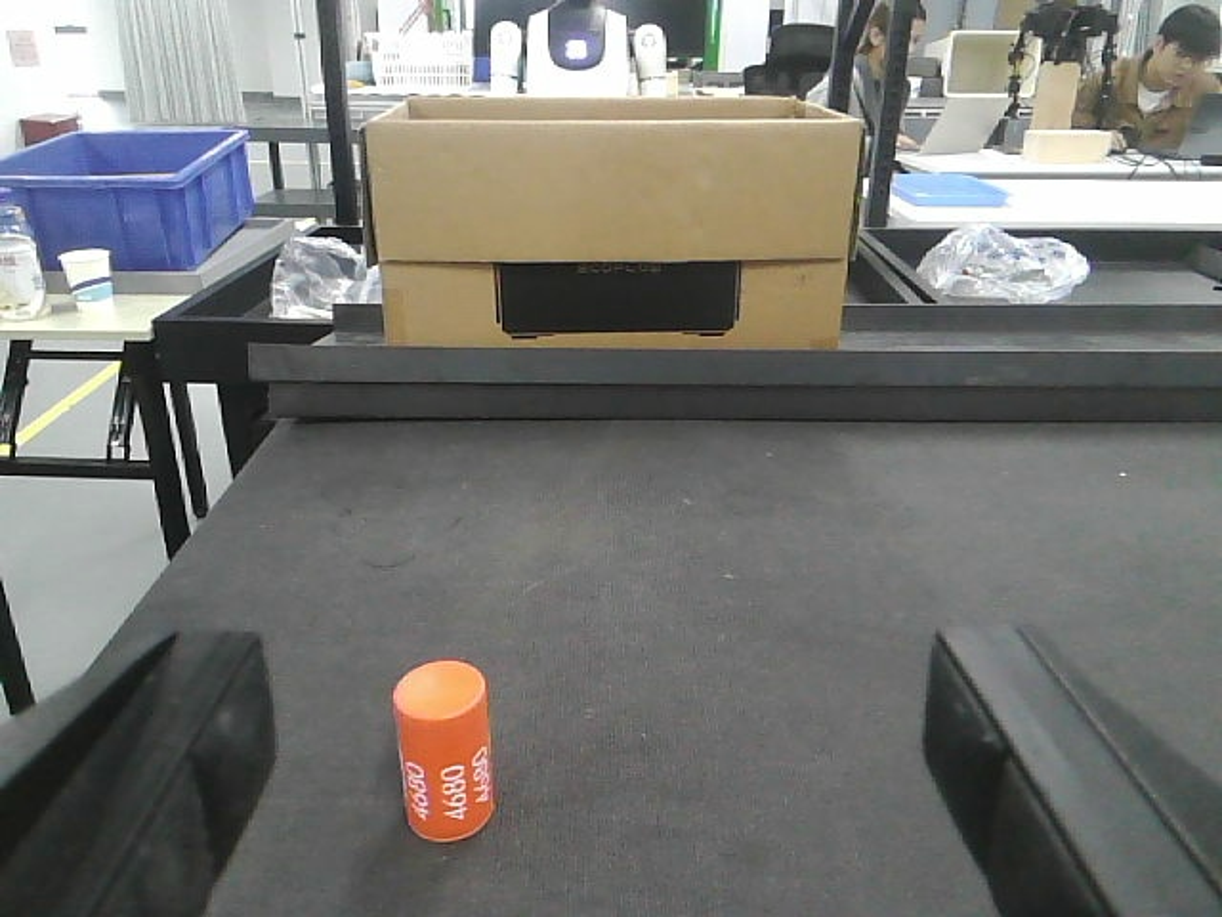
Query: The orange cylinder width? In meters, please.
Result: It's about 0.045 m across.
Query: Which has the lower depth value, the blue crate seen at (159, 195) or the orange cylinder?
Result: I'd say the orange cylinder.
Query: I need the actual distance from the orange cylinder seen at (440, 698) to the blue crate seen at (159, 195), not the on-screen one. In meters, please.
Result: 1.288 m
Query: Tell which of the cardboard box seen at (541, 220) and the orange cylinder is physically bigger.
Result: It'd be the cardboard box.
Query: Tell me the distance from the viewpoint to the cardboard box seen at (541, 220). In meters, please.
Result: Close to 0.903 m.
